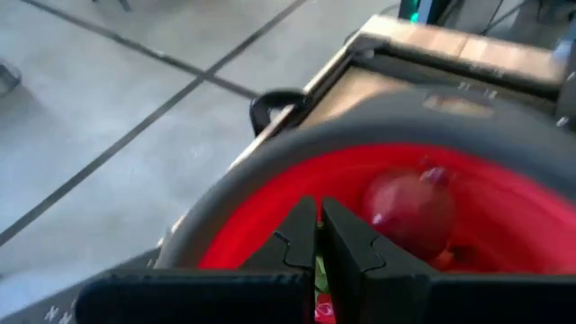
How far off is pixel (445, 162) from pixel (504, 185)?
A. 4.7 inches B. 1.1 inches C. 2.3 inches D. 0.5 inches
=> B
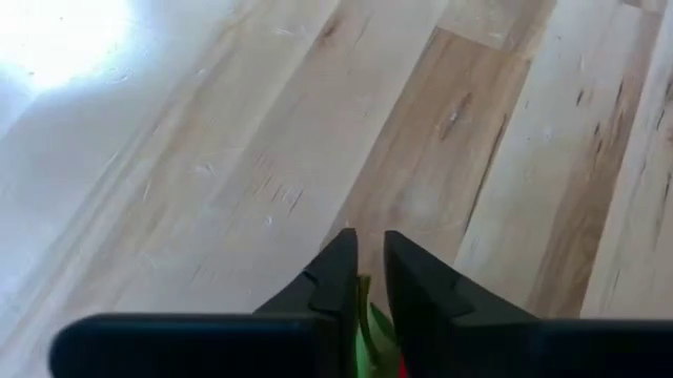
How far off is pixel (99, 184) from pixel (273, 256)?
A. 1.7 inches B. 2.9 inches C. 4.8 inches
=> B
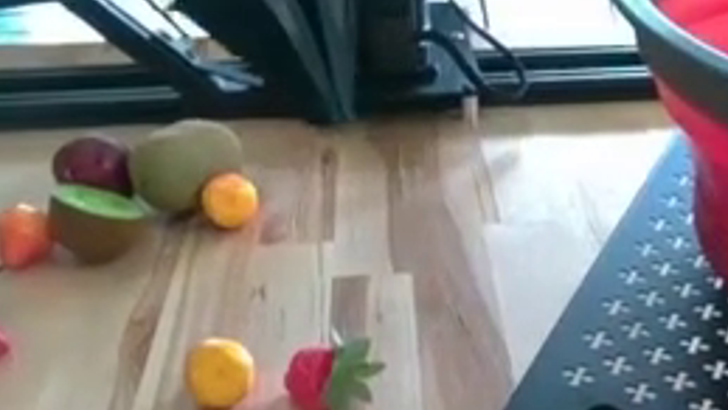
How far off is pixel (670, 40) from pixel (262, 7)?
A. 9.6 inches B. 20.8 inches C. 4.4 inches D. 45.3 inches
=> A
